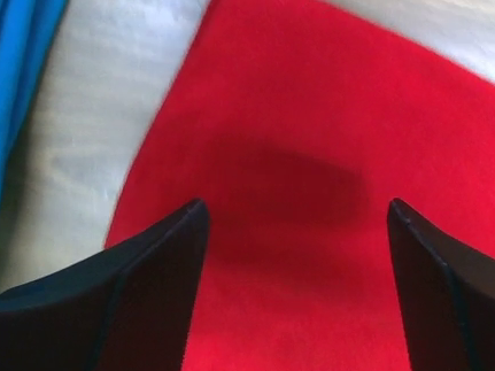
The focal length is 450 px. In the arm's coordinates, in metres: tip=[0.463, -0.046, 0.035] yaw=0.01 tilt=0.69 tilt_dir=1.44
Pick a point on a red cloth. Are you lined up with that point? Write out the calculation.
Red cloth: at (302, 117)
Where the gripper would land if lowered straight down: (292, 196)
Gap right in the picture ≈ 0.004 m
Gap up in the picture ≈ 0.029 m
Picture right, in the arm's axes = (cos(yaw), sin(yaw)) = (cos(0.01), sin(0.01)) = (1.000, 0.010)
Picture up, in the arm's axes = (-sin(yaw), cos(yaw)) = (-0.010, 1.000)
Move = gap right × picture right + gap up × picture up = 0.004 × (1.000, 0.010) + 0.029 × (-0.010, 1.000) = (0.004, 0.029) m
Goal = tip + move = (0.463, -0.046) + (0.004, 0.029) = (0.467, -0.017) m
Length of the move = √(0.004² + 0.029²) = 0.029 m
Lined up (within 0.02 m)? 0.029 ≥ 0.02, so no
